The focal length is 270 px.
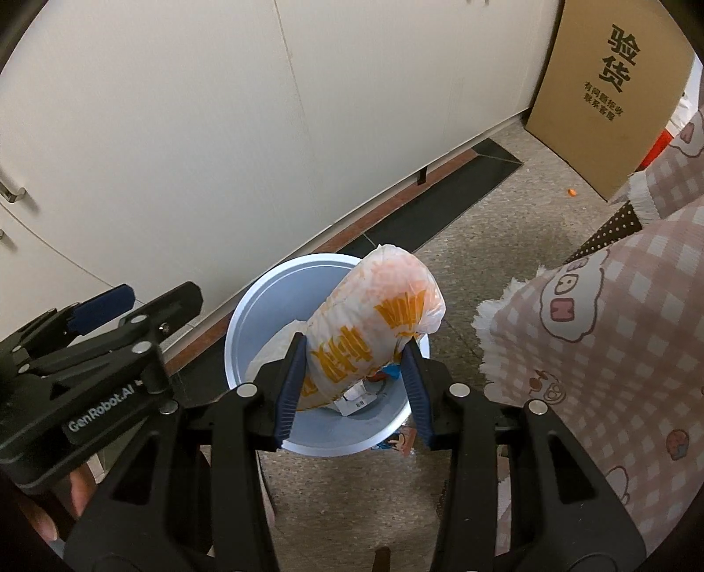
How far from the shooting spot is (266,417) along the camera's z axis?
2.74 inches

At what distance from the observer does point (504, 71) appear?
48.6 centimetres

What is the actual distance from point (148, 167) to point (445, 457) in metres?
0.69

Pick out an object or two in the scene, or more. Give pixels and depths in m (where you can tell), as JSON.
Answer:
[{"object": "white bag", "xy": [374, 325], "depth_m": 0.110}, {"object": "cabinet", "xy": [175, 131], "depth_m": 0.227}, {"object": "cardboard box", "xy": [616, 97]}]

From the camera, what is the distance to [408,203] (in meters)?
0.69

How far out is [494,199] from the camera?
0.67 meters

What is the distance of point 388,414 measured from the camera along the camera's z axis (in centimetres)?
30.4

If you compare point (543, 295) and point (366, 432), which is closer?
point (543, 295)

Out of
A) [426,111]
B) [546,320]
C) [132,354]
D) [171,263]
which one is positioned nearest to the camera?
[132,354]

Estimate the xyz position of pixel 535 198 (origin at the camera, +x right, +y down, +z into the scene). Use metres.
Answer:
(0.548, -0.223, 0.664)

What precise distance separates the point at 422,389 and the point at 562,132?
1061 mm

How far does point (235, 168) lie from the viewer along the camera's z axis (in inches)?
12.83

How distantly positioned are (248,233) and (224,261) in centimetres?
6.8

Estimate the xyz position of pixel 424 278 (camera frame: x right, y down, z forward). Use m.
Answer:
(0.031, 0.003, 0.117)

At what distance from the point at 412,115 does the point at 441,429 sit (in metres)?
0.54

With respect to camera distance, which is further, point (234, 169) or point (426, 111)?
point (426, 111)

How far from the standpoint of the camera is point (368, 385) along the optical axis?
1.563ft

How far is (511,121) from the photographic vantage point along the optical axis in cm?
78.6
